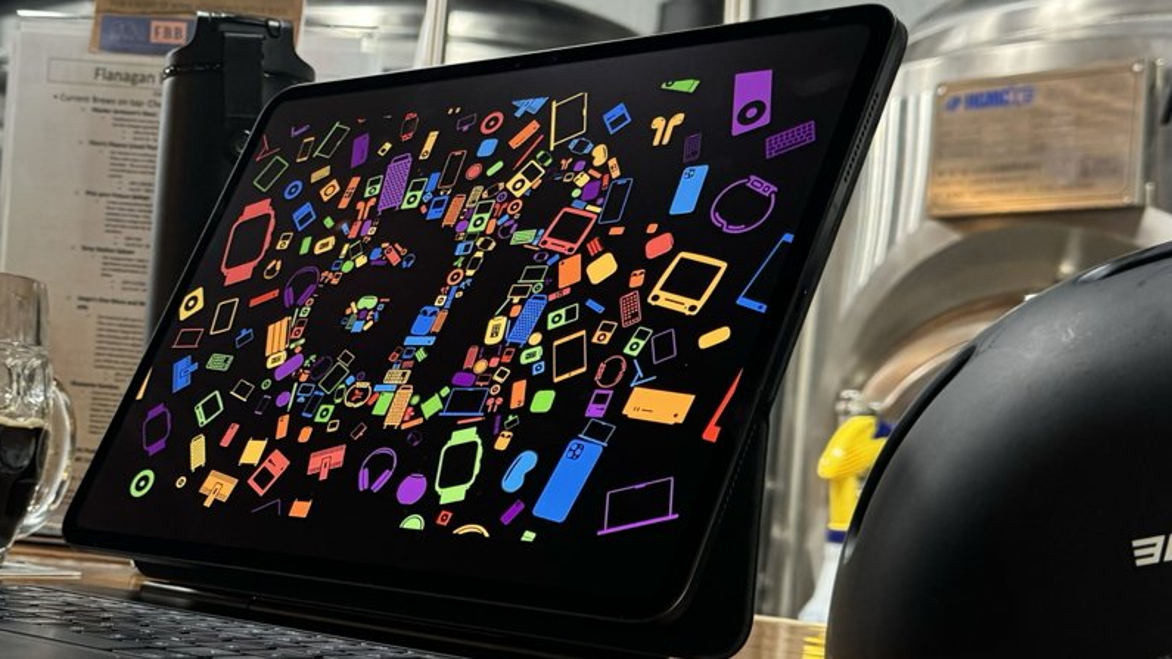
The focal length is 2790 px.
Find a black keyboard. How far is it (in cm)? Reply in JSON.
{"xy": [218, 640], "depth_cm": 87.2}
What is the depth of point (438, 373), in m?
0.952
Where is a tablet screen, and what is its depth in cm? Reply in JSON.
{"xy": [496, 323], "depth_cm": 94.7}
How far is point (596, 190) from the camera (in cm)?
95.0
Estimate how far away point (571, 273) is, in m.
0.938
